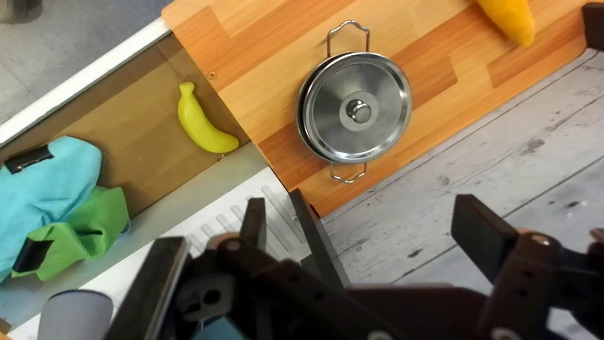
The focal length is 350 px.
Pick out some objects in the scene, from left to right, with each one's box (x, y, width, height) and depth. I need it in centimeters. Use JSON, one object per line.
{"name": "light blue cloth", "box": [0, 136, 101, 145], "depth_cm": 36.6}
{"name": "green cloth", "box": [12, 187, 117, 93], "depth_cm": 35.8}
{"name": "yellow banana", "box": [178, 82, 61, 71], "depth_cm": 38.0}
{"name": "silver metal pot", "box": [297, 20, 114, 163], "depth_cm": 28.6}
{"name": "yellow banana", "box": [477, 0, 58, 46], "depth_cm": 28.9}

